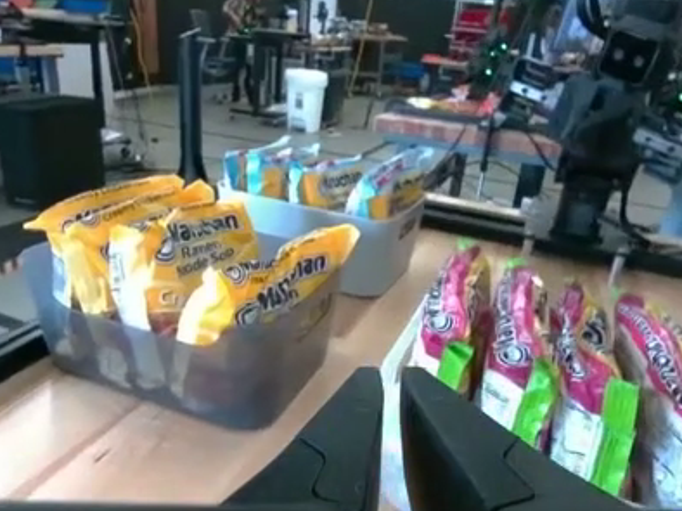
Relative to where the hand is now, is the red-green Maruchan packet near (x=596, y=411) left or right? Answer in a sentence. In the photo, the red-green Maruchan packet near (x=596, y=411) is found to the right of the gripper.
how far left or right do the fingers have to go to be in line with the yellow packet near (x=250, y=291)
Answer in a sentence. The lateral move that lines the hand up with the yellow packet near (x=250, y=291) is 65 mm to the left.
Teleop check — nudging the hand 200 mm forward, would it still be short of the red-green Maruchan packet near (x=596, y=411)? Write 1 for yes and 0 for no. 0
How far does the hand need to go straight ahead to be even with the yellow packet near (x=250, y=291)? Answer in a sentence. Along where the gripper points, the separation between its tips and the yellow packet near (x=250, y=291) is 205 mm.
